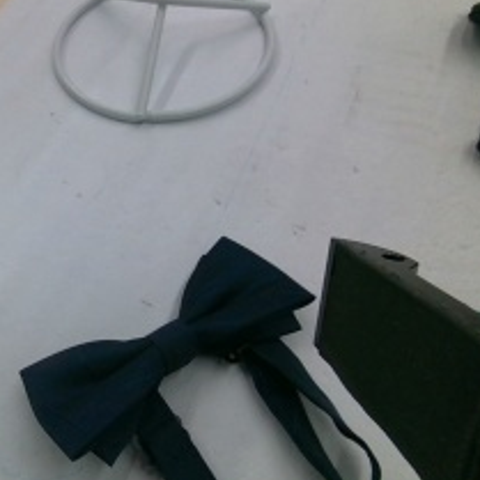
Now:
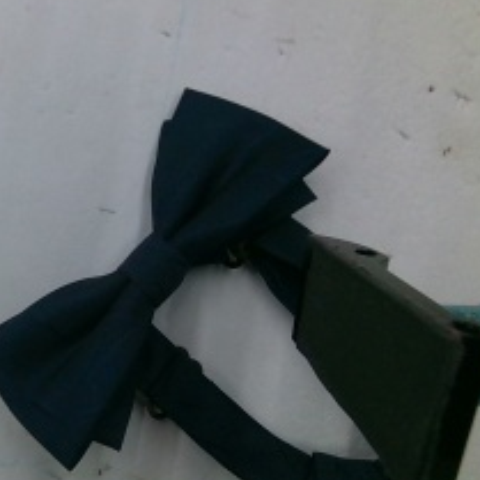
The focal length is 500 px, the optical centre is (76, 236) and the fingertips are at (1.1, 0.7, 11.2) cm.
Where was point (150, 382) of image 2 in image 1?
[147, 431]
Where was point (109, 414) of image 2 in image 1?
[113, 429]
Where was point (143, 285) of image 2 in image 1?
[162, 348]
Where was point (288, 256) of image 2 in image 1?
[273, 360]
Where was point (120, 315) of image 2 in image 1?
[139, 364]
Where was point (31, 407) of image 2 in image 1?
[54, 417]
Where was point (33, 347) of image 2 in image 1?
[65, 377]
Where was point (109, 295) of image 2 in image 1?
[133, 351]
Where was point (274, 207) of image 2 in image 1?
[268, 325]
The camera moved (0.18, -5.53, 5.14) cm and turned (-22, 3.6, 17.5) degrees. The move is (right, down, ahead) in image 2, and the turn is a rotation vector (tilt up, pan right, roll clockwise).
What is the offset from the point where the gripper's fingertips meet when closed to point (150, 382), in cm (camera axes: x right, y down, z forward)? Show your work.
Same point in image 1: (147, 431)
Lens distortion: small
Corrected for the turn = (147, 431) rotated by (22, -3.6, -17.5) degrees = (135, 209)
Shift in y = 209 - 382 = -173 px
Pixels from centre = 209 - 236 = -27 px
Depth = (focal length × move down - pixels from centre × move ahead) / shift = (500 × (-5.53) - (-27) × 5.14) / (-173) = (-2765 - (-138.78)) / (-173) = -2626.22 / (-173) = 15.2 cm
Right of the camera = (x - centre x) × depth / focal length = (150 - 76) × 15.2 / 500 = 2.2 cm
Down from the camera = (y - centre y) × depth / focal length = (382 - 236) × 15.2 / 500 = 4.4 cm
From the fingertips = (right, down, depth) - fingertips = (2.2, 4.4, 15.2) - (1.1, 0.7, 11.2) = (1.1, 3.7, 4.0) cm
Between the fingers? no
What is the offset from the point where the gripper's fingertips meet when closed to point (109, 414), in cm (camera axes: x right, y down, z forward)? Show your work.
Same point in image 1: (113, 429)
Lens distortion: small
Corrected for the turn = (113, 429) rotated by (22, -3.6, -17.5) degrees = (105, 217)
Shift in y = 217 - 414 = -197 px
Pixels from centre = 217 - 236 = -19 px
Depth = (focal length × move down - pixels from centre × move ahead) / shift = (500 × (-5.53) - (-19) × 5.14) / (-197) = (-2765 - (-97.66)) / (-197) = -2667.34 / (-197) = 13.5 cm
Right of the camera = (x - centre x) × depth / focal length = (109 - 76) × 13.5 / 500 = 0.9 cm
Down from the camera = (y - centre y) × depth / focal length = (414 - 236) × 13.5 / 500 = 4.8 cm
From the fingertips = (right, down, depth) - fingertips = (0.9, 4.8, 13.5) - (1.1, 0.7, 11.2) = (-0.2, 4.1, 2.3) cm
Between the fingers? no
